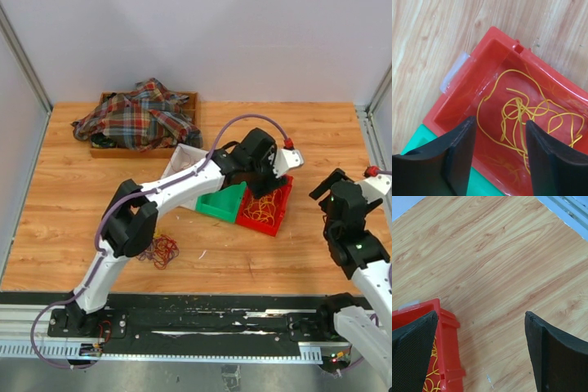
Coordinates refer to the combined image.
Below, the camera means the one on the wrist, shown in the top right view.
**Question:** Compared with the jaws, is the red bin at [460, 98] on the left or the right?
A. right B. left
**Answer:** B.

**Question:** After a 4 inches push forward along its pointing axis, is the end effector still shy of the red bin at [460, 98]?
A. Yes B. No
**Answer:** B.

